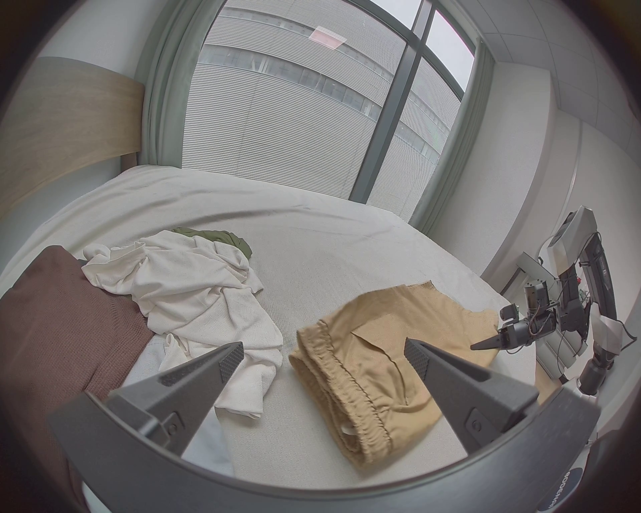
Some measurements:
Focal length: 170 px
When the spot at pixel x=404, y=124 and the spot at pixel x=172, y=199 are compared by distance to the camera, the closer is the spot at pixel x=172, y=199.
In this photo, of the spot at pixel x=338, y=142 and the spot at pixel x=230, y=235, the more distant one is the spot at pixel x=338, y=142.
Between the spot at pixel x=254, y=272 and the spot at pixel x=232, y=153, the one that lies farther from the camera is the spot at pixel x=232, y=153.
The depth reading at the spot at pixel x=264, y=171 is 105.6 cm.
